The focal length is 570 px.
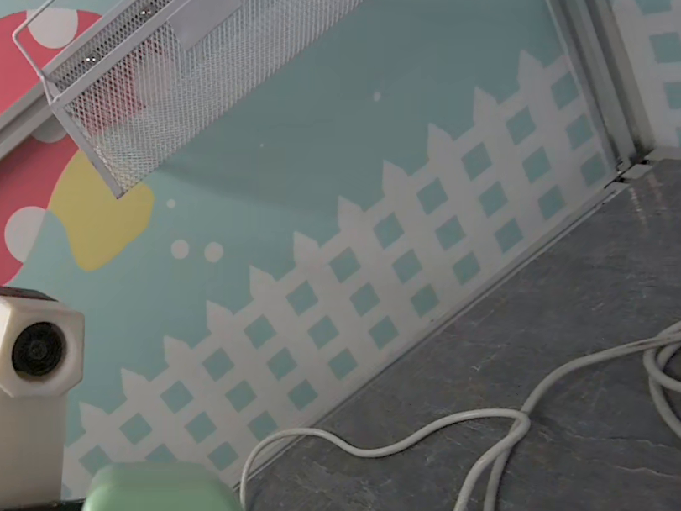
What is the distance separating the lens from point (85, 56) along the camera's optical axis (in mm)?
485

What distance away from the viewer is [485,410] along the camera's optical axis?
53.0cm

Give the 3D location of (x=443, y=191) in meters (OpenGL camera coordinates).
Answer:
(0.103, 0.065, -0.714)

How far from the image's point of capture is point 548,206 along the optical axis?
2.555ft

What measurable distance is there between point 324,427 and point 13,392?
18.23 inches

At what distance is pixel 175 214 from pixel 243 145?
0.320 feet

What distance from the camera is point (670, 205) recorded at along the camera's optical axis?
648mm

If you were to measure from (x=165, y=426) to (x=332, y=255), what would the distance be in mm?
270

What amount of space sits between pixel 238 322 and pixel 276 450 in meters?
0.139

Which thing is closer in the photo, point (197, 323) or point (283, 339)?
point (197, 323)

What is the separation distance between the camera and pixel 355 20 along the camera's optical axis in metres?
0.625

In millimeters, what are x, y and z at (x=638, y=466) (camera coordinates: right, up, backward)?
(188, -136, -448)

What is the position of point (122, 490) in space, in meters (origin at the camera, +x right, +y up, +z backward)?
(-0.033, -0.034, -0.080)

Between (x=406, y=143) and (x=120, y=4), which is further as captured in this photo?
(x=406, y=143)

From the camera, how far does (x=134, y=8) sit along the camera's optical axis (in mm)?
497

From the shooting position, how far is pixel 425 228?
715 mm

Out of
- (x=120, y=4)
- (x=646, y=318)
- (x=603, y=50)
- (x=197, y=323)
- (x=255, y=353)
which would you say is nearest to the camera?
(x=120, y=4)

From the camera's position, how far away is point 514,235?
0.769 metres

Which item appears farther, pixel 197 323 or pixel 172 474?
pixel 197 323

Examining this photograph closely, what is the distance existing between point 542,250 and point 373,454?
0.920 feet

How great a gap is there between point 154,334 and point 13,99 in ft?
0.887

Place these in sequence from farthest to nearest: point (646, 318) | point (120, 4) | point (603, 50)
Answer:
point (603, 50), point (646, 318), point (120, 4)

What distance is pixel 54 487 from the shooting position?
0.198 m
